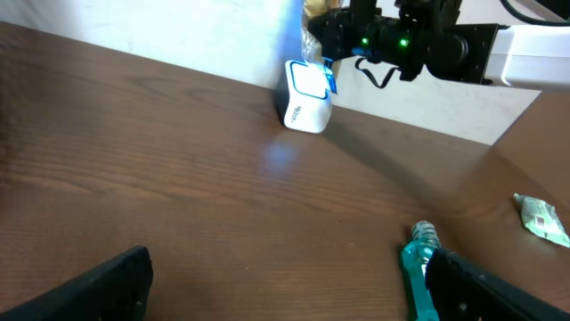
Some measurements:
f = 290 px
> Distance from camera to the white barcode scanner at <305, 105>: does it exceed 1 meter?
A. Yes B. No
B
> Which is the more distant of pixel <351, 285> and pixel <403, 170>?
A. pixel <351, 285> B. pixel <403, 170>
B
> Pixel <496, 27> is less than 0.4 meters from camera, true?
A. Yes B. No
A
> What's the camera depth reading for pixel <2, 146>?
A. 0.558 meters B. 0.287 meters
B
